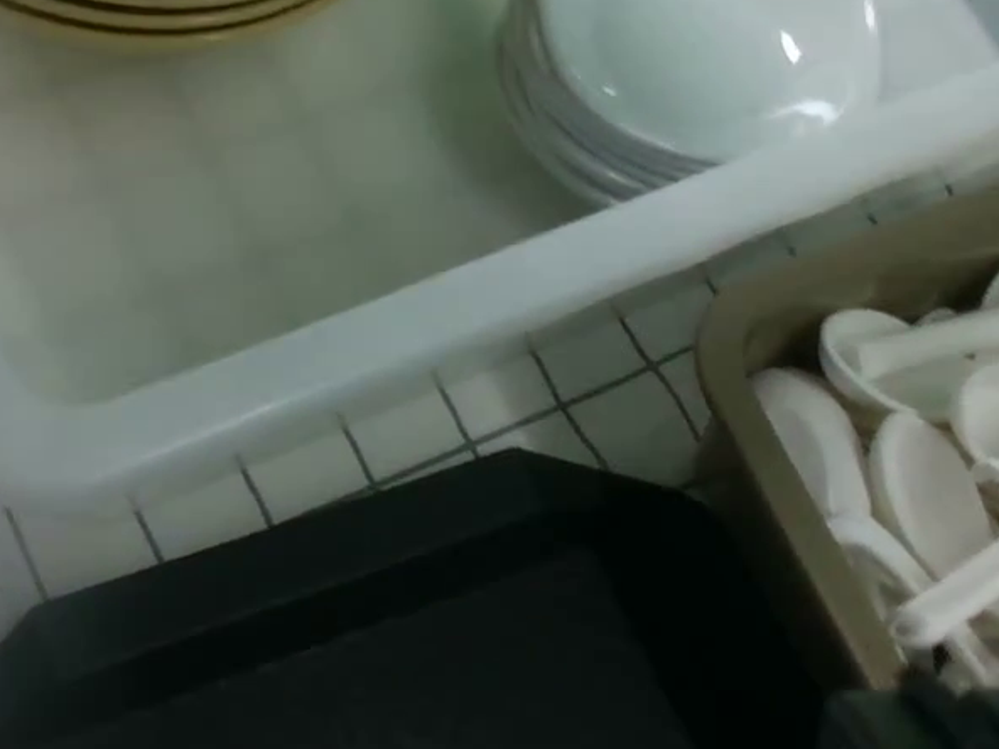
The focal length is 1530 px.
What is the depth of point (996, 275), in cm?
55.9
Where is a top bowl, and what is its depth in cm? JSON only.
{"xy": [709, 14], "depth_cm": 55.5}
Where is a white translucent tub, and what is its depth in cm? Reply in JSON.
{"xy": [183, 250], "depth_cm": 56.2}
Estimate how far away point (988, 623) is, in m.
0.493
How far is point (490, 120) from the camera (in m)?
0.609
